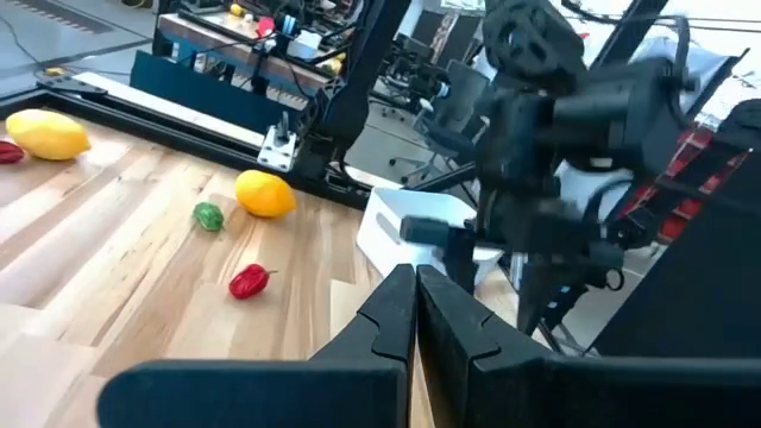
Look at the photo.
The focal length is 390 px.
Q: I'm curious how wide the yellow lemon located at (265, 196) is. A rough figure will do.
A: 7 cm.
